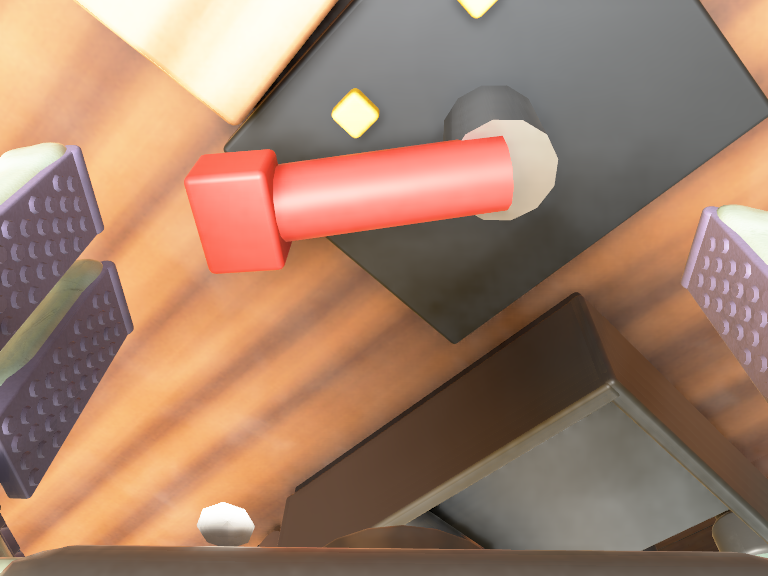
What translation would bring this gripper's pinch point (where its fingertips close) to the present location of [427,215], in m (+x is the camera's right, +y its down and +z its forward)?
(0.009, -0.011, 0.045)

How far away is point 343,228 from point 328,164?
0.018 m

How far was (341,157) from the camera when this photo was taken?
17.6 centimetres

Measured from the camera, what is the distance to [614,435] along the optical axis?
296 millimetres

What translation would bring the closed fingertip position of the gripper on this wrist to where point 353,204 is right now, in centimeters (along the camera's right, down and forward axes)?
(-1.1, -1.3, 3.9)

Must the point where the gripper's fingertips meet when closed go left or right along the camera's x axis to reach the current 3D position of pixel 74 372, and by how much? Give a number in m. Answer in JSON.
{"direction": "left", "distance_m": 0.062}

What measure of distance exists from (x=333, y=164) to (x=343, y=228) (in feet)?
0.058

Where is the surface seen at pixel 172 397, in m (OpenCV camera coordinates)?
(-0.100, 0.052, 0.300)

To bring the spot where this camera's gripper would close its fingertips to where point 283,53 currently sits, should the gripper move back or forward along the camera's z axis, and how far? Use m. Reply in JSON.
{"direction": "forward", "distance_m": 0.049}

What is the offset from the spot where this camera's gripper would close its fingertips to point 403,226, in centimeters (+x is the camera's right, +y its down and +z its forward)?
(0.4, -1.3, 9.9)

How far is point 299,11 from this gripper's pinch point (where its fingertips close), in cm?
8.4

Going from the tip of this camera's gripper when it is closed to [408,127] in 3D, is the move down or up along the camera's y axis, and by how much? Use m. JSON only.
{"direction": "up", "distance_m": 0.044}

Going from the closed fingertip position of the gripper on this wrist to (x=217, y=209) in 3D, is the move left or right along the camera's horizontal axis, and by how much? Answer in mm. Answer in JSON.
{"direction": "left", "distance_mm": 47}

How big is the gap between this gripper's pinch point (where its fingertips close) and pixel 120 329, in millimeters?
63

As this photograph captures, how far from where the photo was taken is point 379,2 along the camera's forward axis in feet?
0.623

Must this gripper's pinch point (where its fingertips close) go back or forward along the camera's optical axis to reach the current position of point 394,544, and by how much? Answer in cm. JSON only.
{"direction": "back", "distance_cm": 10.6}

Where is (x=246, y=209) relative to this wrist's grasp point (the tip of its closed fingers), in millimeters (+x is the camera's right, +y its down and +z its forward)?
(-39, -11, 35)

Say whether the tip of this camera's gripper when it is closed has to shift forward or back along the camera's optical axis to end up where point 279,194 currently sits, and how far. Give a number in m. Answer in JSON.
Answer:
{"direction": "forward", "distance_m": 0.037}

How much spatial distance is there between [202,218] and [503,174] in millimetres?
82

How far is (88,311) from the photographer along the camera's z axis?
4.92 inches
